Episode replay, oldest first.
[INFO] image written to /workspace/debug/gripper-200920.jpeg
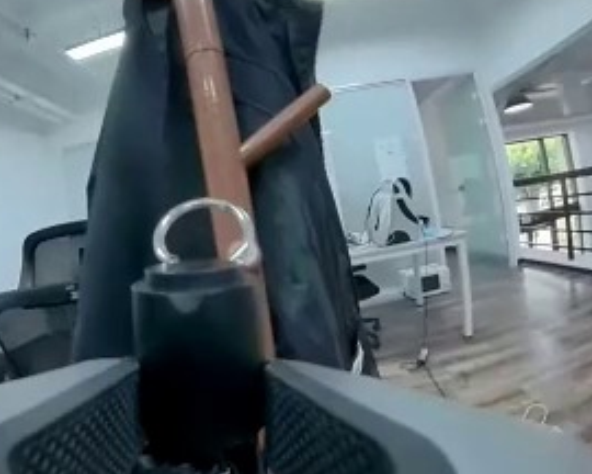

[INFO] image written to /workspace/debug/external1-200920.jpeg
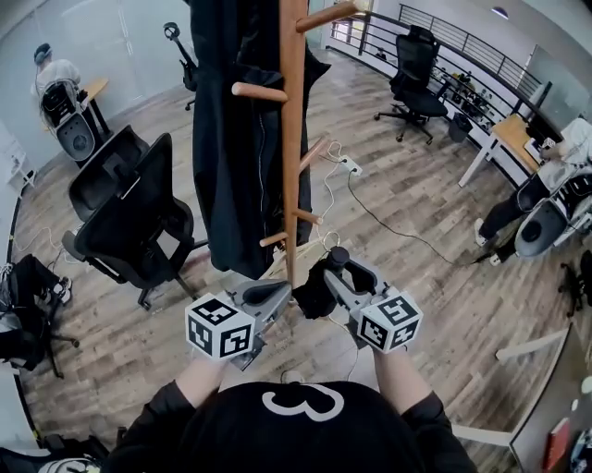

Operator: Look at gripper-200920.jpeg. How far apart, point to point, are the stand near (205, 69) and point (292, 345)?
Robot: about 0.7 ft
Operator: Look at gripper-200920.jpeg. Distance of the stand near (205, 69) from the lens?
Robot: about 0.8 ft
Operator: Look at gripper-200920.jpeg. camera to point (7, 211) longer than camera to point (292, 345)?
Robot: yes
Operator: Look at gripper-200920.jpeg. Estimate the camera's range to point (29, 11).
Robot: about 7.5 ft
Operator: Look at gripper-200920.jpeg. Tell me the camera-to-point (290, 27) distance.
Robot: about 1.1 ft
